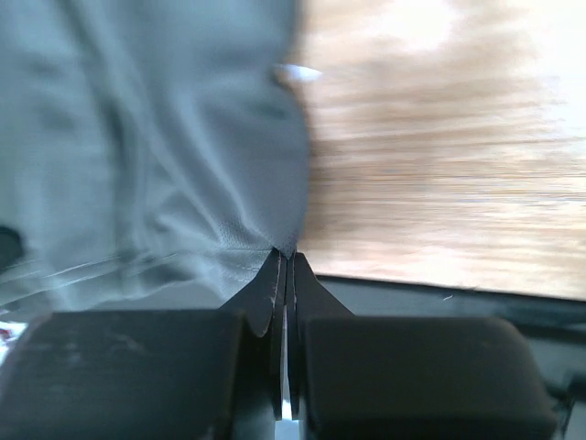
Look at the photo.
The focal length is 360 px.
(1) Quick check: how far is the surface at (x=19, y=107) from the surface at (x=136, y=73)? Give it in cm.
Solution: 10.3
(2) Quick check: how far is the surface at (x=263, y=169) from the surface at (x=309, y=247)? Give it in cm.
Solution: 4.7
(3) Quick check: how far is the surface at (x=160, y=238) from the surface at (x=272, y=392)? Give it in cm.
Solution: 16.5
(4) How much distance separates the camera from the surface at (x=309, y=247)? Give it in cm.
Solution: 17.8
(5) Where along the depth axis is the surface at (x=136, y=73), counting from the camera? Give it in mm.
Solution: 159
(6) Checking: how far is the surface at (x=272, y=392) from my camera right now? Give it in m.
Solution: 0.064
